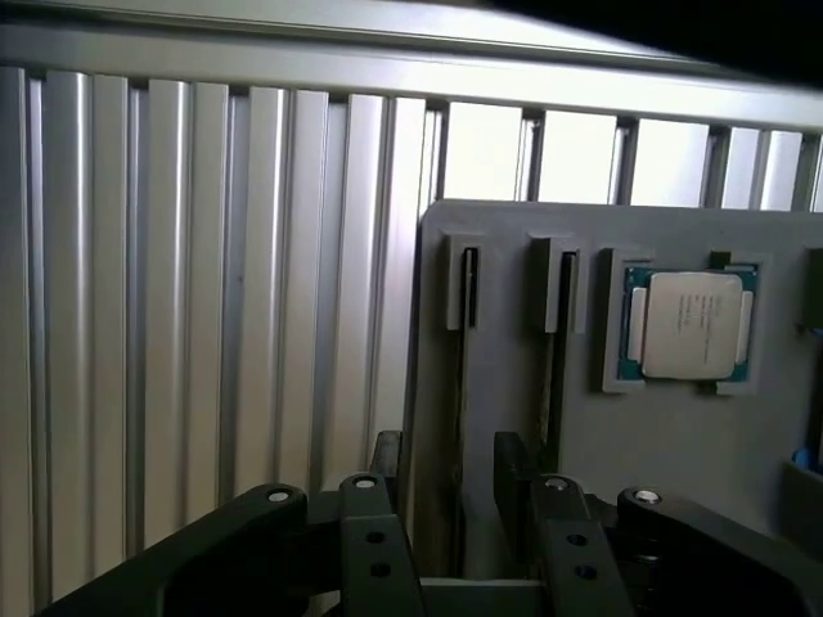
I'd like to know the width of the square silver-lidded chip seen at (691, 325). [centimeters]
roughly 3.7 cm
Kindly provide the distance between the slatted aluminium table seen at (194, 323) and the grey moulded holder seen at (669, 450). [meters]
The distance is about 0.211 m.
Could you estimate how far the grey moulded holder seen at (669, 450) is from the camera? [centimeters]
21.8 cm.
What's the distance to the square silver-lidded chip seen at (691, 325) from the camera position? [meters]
Approximately 0.197 m.
